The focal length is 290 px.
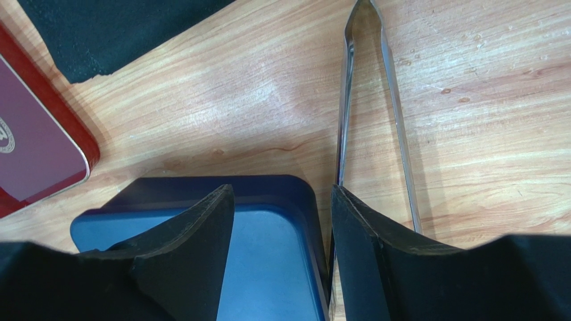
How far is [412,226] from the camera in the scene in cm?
21.8

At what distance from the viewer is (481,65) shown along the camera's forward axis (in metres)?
0.155

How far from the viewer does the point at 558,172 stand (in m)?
0.171

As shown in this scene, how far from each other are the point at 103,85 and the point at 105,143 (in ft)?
0.190

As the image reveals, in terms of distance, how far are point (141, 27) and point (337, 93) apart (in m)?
0.134

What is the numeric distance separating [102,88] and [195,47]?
9.5 cm

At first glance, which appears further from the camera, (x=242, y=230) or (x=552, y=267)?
(x=242, y=230)

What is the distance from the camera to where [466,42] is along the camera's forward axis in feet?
0.498

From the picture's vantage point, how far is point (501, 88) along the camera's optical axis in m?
0.158

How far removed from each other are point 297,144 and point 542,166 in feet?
0.498

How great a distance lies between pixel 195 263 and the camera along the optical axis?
8.6 cm

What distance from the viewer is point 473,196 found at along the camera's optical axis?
0.193 meters

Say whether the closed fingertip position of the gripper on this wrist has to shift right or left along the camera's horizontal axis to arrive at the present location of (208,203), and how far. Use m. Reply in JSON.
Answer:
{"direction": "left", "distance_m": 0.029}

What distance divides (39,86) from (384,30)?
10.53 inches

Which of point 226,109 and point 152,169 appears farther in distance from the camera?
point 152,169

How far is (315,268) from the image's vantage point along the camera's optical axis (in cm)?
19.7

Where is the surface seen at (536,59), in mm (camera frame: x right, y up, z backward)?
(132, 52, -148)

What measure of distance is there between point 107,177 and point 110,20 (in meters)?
0.157

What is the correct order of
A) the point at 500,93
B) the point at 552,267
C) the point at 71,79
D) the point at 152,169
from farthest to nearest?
the point at 152,169 > the point at 71,79 > the point at 500,93 > the point at 552,267

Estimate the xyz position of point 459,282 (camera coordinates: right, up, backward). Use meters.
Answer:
(0.028, -0.019, -0.044)

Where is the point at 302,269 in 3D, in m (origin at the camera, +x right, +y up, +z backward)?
(0.014, -0.074, -0.193)

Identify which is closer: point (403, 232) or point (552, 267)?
point (552, 267)

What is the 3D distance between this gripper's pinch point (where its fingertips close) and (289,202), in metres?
0.039

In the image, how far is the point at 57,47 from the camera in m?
0.209

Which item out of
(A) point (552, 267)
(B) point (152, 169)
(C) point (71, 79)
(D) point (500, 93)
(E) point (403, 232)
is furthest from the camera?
(B) point (152, 169)

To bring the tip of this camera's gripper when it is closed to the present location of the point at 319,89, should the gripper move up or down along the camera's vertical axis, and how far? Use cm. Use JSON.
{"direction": "up", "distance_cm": 6.2}

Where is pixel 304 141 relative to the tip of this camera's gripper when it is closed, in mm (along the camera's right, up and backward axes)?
(17, 30, -57)
